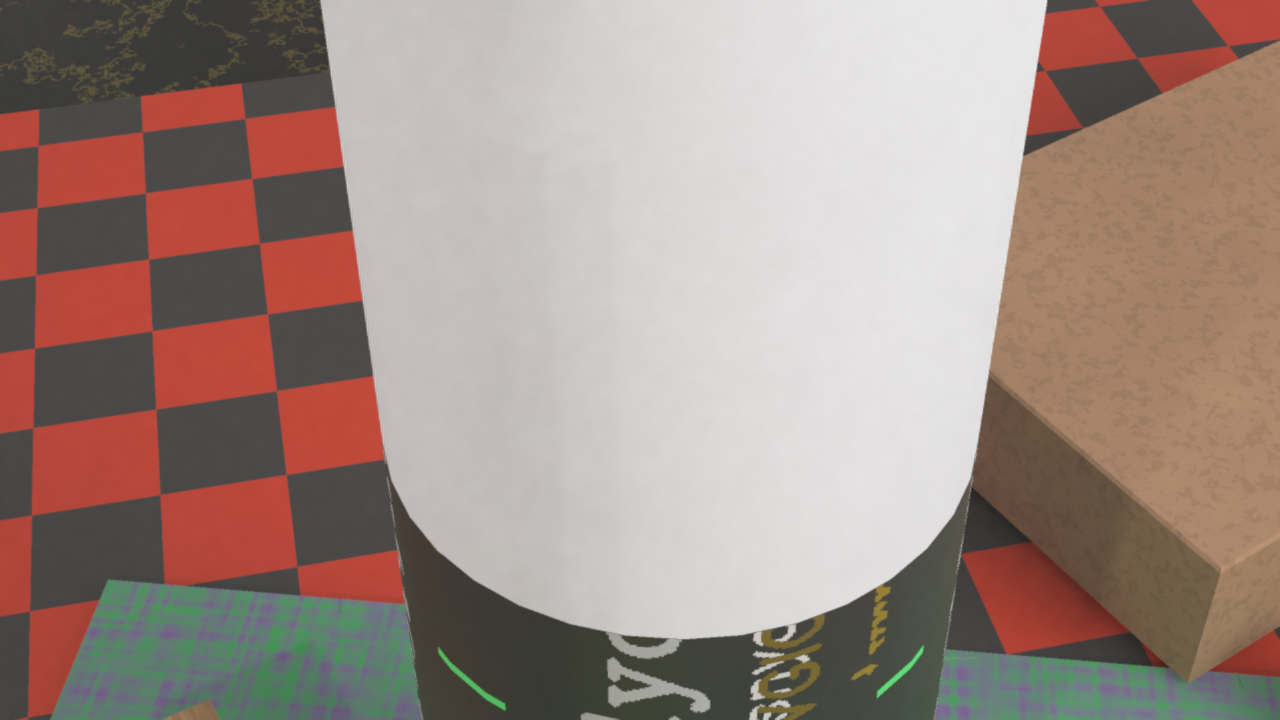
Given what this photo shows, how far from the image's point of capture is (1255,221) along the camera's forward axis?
0.500 m

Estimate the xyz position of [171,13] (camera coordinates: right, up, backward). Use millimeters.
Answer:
(-455, 336, -1867)

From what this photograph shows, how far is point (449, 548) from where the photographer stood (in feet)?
0.861

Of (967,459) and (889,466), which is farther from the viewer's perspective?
(967,459)

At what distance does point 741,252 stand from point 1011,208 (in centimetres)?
4.8

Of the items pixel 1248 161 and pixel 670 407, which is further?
pixel 1248 161

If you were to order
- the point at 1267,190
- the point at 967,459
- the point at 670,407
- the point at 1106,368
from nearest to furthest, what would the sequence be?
the point at 670,407
the point at 967,459
the point at 1106,368
the point at 1267,190

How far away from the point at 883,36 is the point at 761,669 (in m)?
0.096

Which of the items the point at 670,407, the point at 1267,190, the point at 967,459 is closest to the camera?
the point at 670,407

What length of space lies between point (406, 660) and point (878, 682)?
0.636 ft

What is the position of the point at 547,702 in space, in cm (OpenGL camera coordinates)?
(-1.3, -4.8, -27.0)

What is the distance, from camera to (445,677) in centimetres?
28.8

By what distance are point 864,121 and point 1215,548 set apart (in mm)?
246

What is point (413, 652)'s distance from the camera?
0.307 metres

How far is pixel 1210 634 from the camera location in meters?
0.430

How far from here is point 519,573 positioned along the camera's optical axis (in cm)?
25.4

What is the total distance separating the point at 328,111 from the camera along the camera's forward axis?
2.009 ft

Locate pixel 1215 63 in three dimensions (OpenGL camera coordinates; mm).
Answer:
(188, 97, -628)

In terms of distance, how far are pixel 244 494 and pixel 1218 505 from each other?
238 millimetres

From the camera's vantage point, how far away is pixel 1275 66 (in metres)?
0.552

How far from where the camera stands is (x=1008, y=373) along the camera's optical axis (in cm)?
45.9

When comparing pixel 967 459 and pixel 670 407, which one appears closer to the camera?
pixel 670 407
